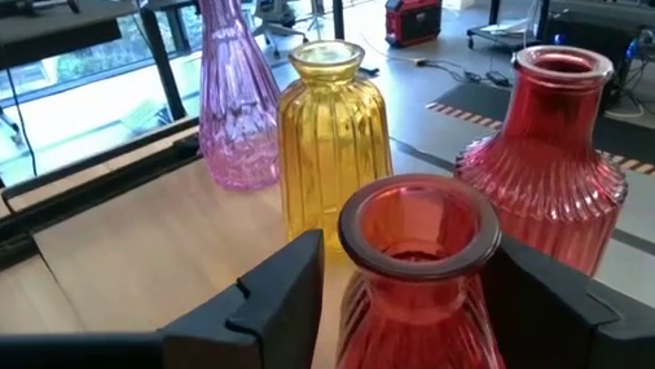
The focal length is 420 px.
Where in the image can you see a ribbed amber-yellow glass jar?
[333,135]

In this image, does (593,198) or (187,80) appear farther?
(187,80)

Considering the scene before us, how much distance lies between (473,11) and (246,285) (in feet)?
16.06

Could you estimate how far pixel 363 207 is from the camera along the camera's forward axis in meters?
0.10

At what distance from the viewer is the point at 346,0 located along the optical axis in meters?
4.38

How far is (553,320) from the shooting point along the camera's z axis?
0.224 feet

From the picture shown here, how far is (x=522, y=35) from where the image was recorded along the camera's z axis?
323.2 cm

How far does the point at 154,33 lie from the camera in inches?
91.02

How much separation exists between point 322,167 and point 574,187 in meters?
0.11

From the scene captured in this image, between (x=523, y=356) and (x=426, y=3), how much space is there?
382.8cm

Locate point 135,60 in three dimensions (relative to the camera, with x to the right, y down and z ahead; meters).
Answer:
(-1.569, -1.023, 3.549)

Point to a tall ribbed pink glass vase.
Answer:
(228, 83)

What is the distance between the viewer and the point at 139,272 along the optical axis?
9.72 inches

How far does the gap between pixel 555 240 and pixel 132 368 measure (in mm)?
126

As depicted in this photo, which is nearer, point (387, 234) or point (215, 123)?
point (387, 234)

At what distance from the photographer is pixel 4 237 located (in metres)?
0.50

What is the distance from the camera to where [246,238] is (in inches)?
10.30

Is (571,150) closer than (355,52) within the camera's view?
Yes

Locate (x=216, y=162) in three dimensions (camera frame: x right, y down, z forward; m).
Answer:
(-0.076, -0.015, 0.297)
